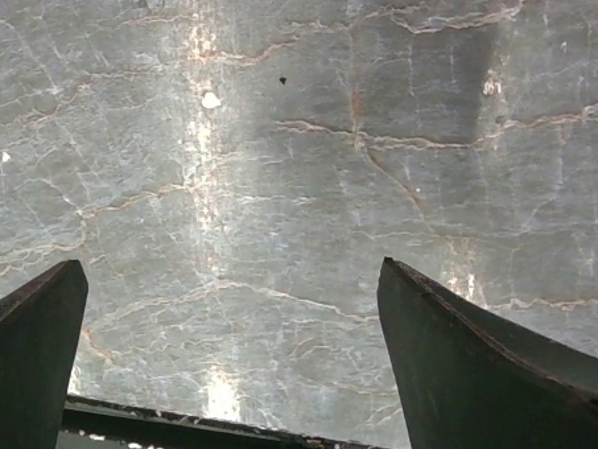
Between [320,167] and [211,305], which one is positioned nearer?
[320,167]

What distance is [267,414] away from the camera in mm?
262

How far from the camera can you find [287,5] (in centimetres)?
19.4

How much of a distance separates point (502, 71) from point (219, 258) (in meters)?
0.126

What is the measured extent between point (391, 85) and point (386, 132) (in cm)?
1.7

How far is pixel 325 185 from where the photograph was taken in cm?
21.6

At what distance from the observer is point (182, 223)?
0.762ft

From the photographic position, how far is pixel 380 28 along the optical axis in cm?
19.3

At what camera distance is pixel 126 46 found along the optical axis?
0.208m

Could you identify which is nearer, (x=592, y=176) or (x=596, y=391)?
(x=596, y=391)

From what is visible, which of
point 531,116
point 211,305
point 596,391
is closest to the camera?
point 596,391

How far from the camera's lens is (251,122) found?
0.212m

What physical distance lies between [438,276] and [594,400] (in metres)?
0.158

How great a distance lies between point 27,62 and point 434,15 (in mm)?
156

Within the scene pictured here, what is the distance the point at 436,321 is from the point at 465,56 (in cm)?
11.5

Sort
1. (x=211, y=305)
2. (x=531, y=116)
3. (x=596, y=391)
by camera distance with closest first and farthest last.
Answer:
(x=596, y=391), (x=531, y=116), (x=211, y=305)

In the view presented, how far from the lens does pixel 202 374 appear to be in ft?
0.852

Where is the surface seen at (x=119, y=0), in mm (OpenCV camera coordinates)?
(-66, -83, 202)

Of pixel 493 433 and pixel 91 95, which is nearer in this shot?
pixel 493 433

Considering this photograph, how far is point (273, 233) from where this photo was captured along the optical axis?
0.745 ft

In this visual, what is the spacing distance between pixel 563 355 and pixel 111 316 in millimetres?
210

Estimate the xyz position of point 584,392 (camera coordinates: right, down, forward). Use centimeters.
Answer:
(3.3, 1.9, 7.0)

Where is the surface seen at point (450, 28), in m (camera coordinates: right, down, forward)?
(0.049, -0.064, 0.190)
